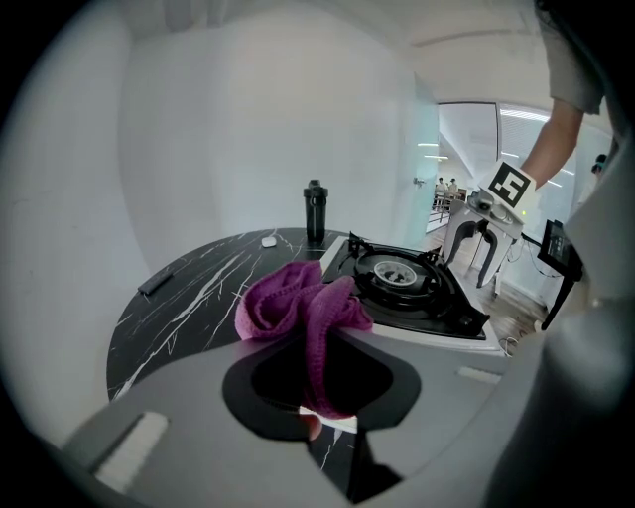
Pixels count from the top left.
the black bottle near <315, 211> depth estimate (inches) = 20.2
the cloth near <303, 308> depth estimate (inches) = 4.2
the spot at <385, 136> depth estimate (inches) = 43.0
the stove near <407, 283> depth estimate (inches) = 7.7
the spot at <443, 281> depth estimate (inches) = 7.7
the spot at <424, 152> depth estimate (inches) = 57.3
the spot at <271, 261> vs the spot at <228, 151> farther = spot at <228, 151>
farther from lens, the spot at <337, 169> or the spot at <433, 291> = spot at <337, 169>
